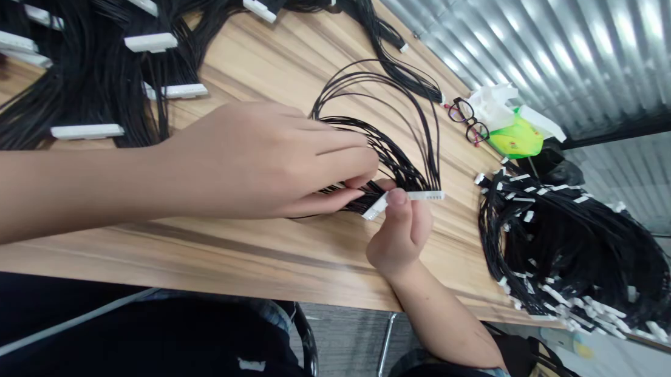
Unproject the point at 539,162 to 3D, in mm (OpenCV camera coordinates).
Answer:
(515, -86, 481)

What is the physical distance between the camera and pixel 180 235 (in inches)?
5.96

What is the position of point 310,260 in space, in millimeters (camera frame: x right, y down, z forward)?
(-25, 98, 195)

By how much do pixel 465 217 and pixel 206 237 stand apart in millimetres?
394

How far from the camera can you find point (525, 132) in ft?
1.303

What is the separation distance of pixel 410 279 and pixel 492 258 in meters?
0.292

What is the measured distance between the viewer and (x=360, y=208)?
14.3 centimetres

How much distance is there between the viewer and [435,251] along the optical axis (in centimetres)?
28.9

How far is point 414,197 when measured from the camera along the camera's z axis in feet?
0.449

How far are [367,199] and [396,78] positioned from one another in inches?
12.00

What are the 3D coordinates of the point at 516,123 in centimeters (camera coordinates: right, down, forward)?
(36.4, -17.4, 38.3)

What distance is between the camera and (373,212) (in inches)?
5.38

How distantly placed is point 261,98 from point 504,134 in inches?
18.91

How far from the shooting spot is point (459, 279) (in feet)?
1.011

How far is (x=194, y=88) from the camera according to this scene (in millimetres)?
159

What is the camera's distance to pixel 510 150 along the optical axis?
43.7 centimetres
